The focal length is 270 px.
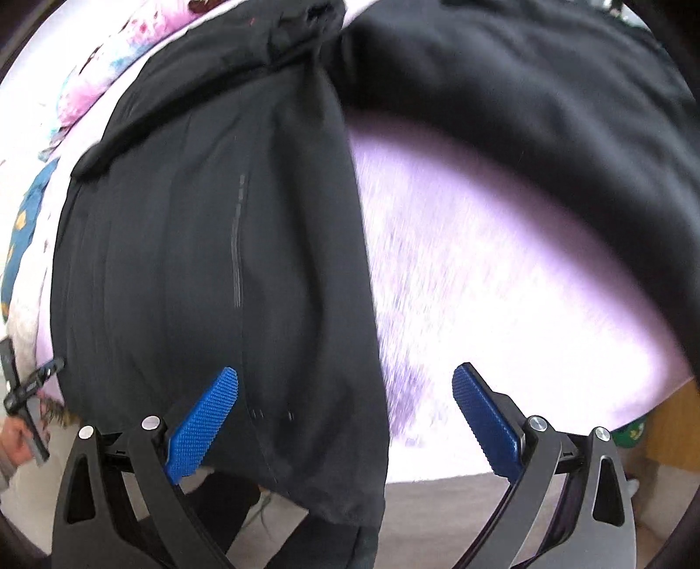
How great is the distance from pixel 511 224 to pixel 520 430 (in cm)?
15.6

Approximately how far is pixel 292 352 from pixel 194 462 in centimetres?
9.7

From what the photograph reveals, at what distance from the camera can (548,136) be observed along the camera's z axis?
118 millimetres

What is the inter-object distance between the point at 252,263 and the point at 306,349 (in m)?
0.067

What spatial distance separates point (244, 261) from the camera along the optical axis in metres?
0.170

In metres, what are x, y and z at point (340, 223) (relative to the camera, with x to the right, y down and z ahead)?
(-0.005, -0.043, 0.159)

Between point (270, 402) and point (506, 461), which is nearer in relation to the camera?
point (506, 461)

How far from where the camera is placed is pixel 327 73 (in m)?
0.179

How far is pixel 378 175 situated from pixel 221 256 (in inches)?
5.15

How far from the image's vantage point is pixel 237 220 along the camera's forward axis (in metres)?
0.175

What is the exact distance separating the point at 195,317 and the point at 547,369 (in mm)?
263

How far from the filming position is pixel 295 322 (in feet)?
0.529

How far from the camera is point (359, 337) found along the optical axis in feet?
0.507

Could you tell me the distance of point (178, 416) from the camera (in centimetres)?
7.0

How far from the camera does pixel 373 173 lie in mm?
193

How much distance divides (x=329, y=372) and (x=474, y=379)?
0.276 ft

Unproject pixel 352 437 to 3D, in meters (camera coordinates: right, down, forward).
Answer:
(0.002, 0.088, 0.150)

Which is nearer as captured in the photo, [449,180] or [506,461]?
[506,461]

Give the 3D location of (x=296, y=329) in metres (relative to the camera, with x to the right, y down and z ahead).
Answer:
(-0.032, 0.021, 0.161)

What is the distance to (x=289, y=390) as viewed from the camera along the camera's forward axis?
0.519ft

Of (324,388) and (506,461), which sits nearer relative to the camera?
(506,461)
